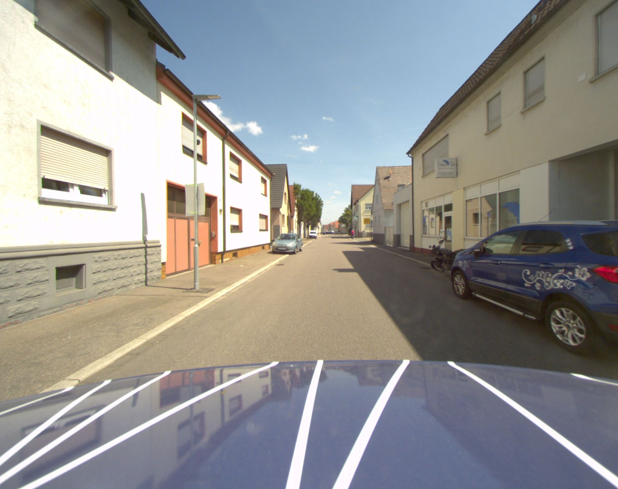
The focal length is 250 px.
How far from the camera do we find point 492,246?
4703mm

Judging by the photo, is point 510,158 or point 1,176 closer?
point 1,176

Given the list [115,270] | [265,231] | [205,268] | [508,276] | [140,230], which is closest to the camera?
[508,276]

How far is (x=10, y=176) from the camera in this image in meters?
4.37

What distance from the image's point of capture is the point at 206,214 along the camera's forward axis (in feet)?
38.9

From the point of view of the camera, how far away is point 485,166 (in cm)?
922

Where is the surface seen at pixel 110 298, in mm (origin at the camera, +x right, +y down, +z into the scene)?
(-4599, 1232, 6213)

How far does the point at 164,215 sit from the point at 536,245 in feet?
30.3

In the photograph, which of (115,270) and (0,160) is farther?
(115,270)

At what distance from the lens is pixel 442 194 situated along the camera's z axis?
13.0 m

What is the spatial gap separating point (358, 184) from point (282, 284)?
62837mm

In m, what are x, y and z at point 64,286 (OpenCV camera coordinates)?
(-4.87, 0.82, 5.38)

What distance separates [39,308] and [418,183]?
17513 millimetres

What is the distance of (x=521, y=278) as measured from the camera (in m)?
3.75

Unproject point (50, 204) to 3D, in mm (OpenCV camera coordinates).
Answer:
(-4938, -779, 5094)

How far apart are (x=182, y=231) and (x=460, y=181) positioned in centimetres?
1186

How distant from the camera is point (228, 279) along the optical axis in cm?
908

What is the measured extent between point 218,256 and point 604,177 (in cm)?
1361

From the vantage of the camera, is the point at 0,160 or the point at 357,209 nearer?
the point at 0,160

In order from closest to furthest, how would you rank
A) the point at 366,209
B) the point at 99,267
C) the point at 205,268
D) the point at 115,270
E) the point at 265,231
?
the point at 99,267 < the point at 115,270 < the point at 205,268 < the point at 265,231 < the point at 366,209

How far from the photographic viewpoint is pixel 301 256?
17011 mm

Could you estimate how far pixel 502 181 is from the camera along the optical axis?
27.7ft

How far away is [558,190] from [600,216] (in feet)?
4.44
